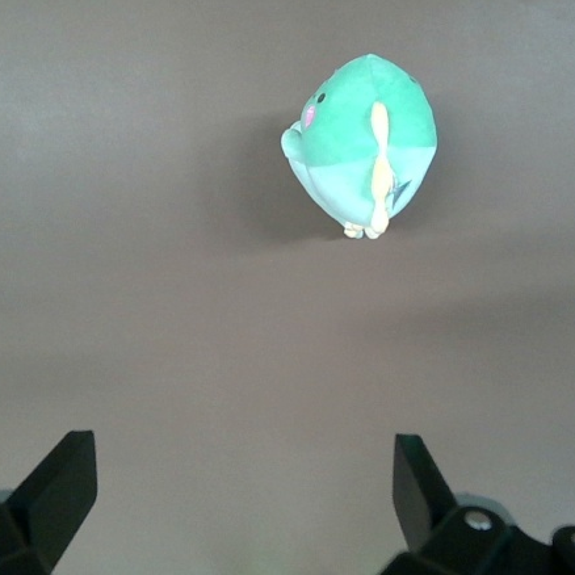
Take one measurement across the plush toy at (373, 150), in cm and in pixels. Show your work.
Physical size ~ 10.8 cm
Opposite edges: (312, 95), (417, 190)
Size in the image = sqrt((417 - 312)**2 + (190 - 95)**2) = 142 px
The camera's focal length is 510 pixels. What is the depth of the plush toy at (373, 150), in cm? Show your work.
Distance = focal length * physical size / size in the image = 510 * 10.8 / 142 = 38.8 cm
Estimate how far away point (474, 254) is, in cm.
56.0
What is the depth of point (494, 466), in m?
0.615
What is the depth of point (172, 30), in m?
0.513
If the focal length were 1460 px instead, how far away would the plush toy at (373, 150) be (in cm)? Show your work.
Distance = focal length * physical size / size in the image = 1460 * 10.8 / 142 = 111.0 cm
